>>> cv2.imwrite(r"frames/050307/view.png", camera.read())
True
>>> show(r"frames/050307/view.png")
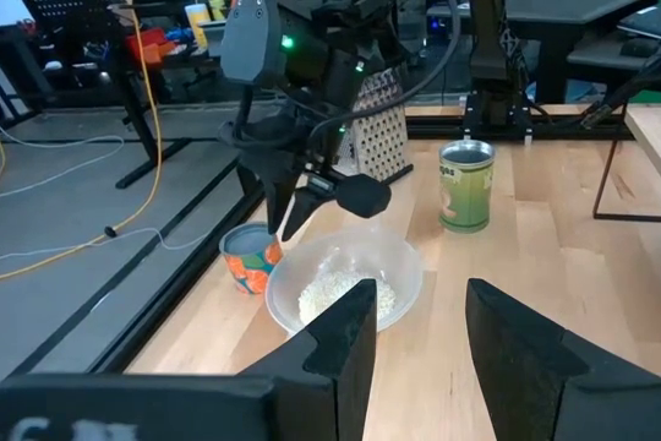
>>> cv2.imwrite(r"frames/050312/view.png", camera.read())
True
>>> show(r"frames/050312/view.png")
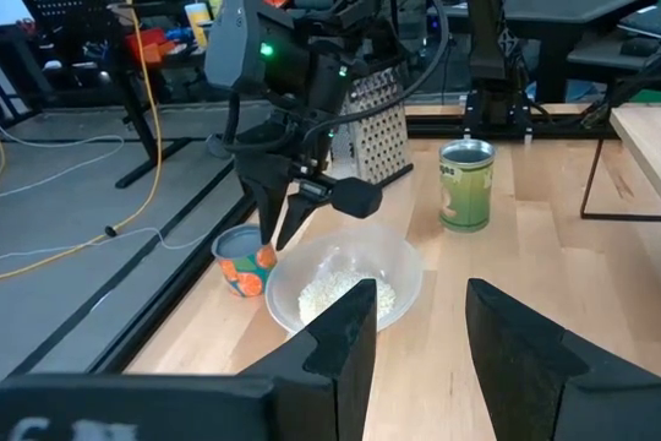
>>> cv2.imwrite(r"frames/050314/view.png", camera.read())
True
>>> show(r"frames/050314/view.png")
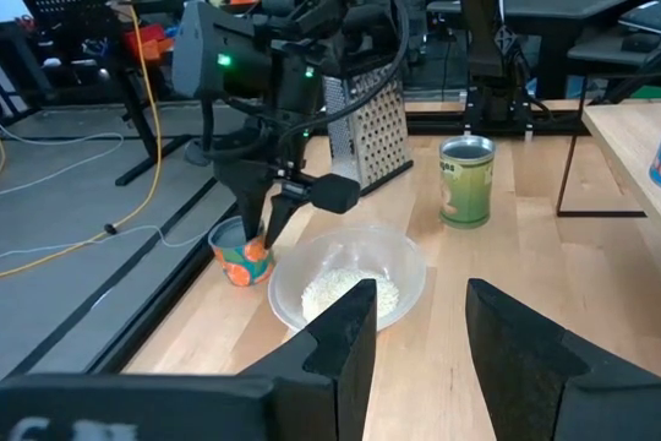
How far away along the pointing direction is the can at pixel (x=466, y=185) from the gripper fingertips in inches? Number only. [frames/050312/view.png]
14.3
